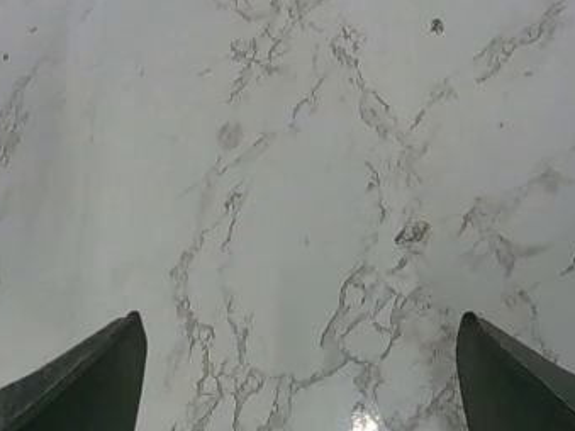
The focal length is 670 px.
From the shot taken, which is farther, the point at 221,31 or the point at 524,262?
the point at 221,31

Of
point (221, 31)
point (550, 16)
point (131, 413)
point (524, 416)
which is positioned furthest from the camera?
point (221, 31)

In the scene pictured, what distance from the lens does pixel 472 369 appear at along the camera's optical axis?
0.139 m

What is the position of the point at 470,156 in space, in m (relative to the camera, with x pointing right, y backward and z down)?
(0.066, -0.236, -0.021)

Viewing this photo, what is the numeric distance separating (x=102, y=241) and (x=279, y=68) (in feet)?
0.368

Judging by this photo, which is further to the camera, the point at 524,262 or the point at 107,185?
the point at 107,185

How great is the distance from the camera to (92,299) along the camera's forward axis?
299mm

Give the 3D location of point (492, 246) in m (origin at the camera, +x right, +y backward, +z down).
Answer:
(0.070, -0.223, 0.011)

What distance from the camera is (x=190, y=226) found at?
0.285m

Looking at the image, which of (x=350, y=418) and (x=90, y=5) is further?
(x=90, y=5)

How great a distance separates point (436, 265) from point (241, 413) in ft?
0.302

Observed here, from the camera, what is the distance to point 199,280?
0.275 m

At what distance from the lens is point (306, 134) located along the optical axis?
27.1 cm

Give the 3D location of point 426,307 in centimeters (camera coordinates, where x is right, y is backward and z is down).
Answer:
(4.8, -22.7, 3.2)

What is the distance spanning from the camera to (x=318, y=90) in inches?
10.81

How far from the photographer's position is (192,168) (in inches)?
11.56

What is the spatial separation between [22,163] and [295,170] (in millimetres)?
161

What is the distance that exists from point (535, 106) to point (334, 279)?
0.094 metres

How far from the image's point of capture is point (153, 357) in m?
0.275

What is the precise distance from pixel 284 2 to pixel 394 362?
6.49 inches

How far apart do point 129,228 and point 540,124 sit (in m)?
0.178

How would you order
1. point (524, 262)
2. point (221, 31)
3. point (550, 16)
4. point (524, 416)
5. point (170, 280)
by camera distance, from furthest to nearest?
1. point (221, 31)
2. point (170, 280)
3. point (550, 16)
4. point (524, 262)
5. point (524, 416)

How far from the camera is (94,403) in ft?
0.377
